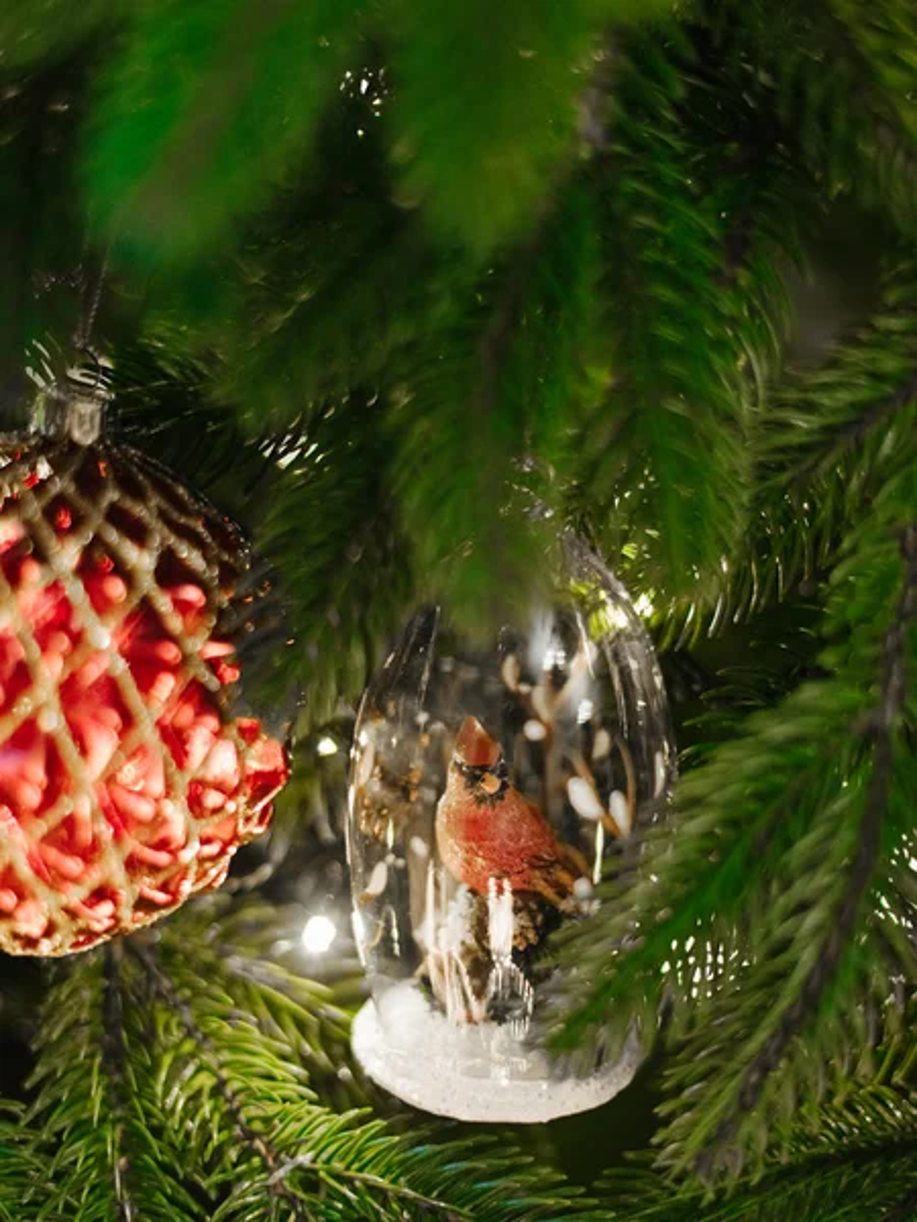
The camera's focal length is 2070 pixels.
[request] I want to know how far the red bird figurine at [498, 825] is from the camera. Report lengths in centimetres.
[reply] ~40.3 centimetres
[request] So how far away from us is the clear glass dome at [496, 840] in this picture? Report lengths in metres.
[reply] ~0.402 metres
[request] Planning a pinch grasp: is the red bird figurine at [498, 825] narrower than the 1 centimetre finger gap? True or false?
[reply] False
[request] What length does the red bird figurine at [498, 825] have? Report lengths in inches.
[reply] ~1.5 inches
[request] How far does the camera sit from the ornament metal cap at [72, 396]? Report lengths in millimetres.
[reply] ~403 millimetres
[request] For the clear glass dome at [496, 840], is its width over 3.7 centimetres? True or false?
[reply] True
